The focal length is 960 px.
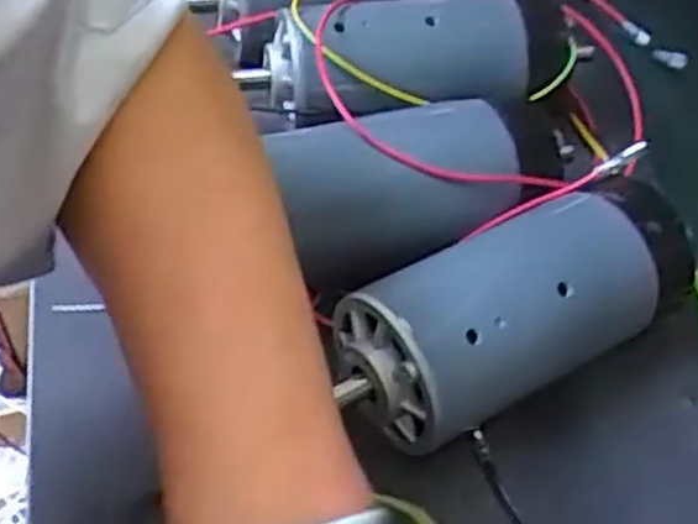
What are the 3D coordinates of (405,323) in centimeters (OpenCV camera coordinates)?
(2.3, 2.4, 38.2)

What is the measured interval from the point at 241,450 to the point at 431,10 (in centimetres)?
32.9

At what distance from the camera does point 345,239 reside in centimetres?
46.9

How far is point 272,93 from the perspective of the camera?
51.2 centimetres

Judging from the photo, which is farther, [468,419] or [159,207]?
[468,419]

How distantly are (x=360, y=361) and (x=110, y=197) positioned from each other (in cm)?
15.3

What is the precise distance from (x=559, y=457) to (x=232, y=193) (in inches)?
8.35

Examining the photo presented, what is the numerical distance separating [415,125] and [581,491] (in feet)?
0.623

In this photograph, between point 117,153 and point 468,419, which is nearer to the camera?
point 117,153

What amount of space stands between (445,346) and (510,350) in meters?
0.031

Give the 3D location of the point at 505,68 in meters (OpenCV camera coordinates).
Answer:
(0.083, -0.102, 0.509)

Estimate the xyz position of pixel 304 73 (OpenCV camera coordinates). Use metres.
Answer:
(-0.024, -0.100, 0.505)

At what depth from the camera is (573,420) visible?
44.2 cm

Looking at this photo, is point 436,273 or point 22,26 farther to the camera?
point 436,273

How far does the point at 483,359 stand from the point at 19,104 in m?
0.211

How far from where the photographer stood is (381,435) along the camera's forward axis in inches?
16.45

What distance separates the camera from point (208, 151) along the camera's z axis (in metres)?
0.296

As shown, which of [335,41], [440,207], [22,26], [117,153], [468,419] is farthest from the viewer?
[335,41]

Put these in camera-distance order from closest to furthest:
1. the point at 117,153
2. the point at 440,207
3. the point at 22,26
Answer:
1. the point at 22,26
2. the point at 117,153
3. the point at 440,207

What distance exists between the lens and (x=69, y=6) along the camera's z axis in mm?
265

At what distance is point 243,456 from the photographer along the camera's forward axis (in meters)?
0.254

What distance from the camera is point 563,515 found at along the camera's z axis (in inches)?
16.21

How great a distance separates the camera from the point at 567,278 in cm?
40.5
